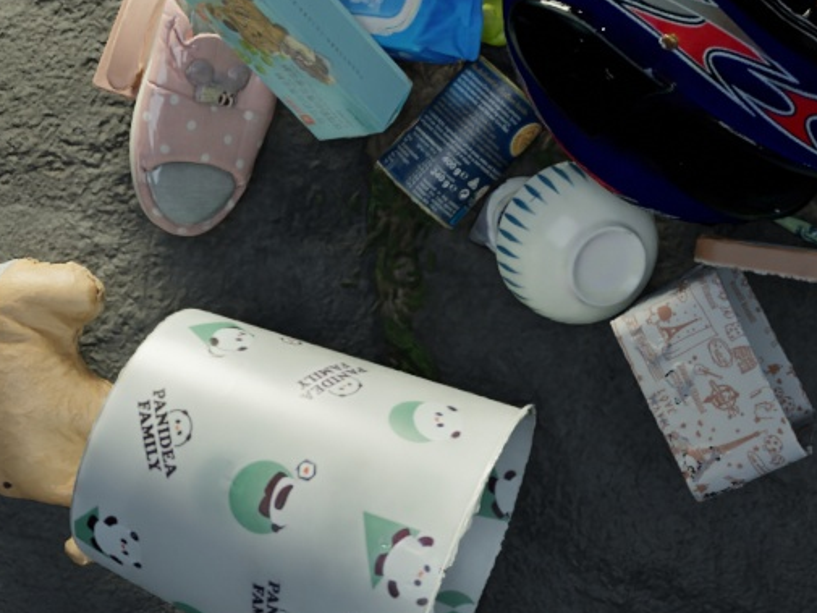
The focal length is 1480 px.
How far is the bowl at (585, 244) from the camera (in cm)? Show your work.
Opposite edges: (503, 207), (641, 293)
True span ≈ 11.4 cm
Apparent span = √((641 - 503)² + (293 - 207)²) = 163 px
Distance = focal length · true span / apparent span = 1480 · 11.4 / 163 = 103.5 cm
